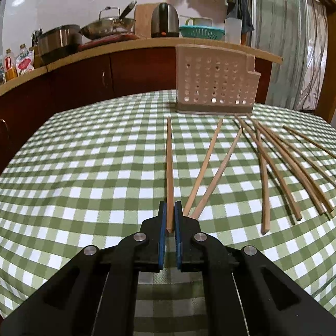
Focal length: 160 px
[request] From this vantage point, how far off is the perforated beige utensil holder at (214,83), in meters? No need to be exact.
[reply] around 0.27 m
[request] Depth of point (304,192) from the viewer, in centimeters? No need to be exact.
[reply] around 15 cm
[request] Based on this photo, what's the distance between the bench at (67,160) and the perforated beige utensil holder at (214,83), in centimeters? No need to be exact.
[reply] around 30 cm
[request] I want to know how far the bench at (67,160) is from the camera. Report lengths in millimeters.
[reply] around 214 mm
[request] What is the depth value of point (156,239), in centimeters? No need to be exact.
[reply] around 7 cm
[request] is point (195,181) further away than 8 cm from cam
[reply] yes
